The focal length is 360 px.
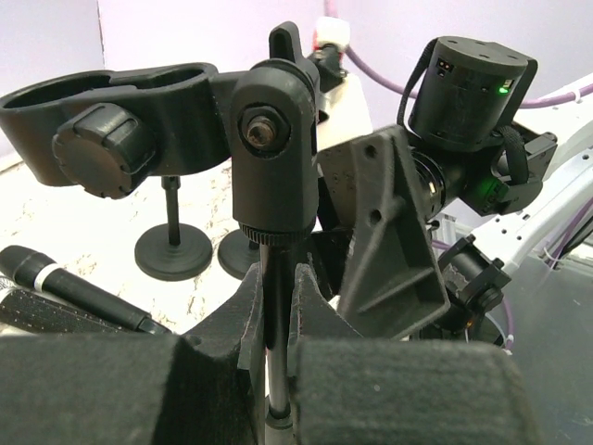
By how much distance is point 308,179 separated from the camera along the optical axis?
82 millimetres

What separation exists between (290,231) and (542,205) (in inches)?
17.93

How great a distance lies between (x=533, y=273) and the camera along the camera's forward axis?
28.16 inches

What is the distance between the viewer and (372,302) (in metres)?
0.181

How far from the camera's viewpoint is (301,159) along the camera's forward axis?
3.05 inches

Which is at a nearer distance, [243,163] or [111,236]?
[243,163]

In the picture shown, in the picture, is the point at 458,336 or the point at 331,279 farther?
the point at 458,336

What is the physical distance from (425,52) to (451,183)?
0.091 m

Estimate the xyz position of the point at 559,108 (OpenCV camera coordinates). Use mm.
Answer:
(232, -106, 321)

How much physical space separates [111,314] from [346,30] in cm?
39.4

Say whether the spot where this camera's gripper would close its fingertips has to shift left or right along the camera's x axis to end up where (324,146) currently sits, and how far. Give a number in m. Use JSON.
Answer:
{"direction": "right", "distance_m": 0.022}

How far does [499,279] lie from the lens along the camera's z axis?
0.452 meters

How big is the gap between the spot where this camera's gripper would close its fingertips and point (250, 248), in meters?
0.427

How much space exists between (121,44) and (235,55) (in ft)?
0.849

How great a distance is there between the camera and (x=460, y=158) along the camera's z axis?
0.272 m

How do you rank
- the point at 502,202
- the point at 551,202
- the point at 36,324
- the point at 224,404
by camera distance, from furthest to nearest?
the point at 551,202 → the point at 36,324 → the point at 502,202 → the point at 224,404

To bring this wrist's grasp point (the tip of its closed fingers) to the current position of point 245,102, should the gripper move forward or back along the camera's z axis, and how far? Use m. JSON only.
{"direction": "back", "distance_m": 0.078}

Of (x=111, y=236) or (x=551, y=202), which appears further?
(x=111, y=236)

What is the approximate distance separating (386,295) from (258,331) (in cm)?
11.7

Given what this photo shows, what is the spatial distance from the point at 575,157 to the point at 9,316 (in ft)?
2.192

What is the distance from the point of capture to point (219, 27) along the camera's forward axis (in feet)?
2.250

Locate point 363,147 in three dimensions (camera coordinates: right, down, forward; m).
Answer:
(0.032, -0.040, 0.183)

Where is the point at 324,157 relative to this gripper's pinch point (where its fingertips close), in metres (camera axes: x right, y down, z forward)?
(0.022, -0.061, 0.072)

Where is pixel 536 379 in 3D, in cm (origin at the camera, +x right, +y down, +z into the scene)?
(34.1, 22.0, 51.8)

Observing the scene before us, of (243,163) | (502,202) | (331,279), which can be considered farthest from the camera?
(502,202)

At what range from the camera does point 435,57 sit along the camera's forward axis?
8.73 inches

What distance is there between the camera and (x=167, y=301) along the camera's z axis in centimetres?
48.6
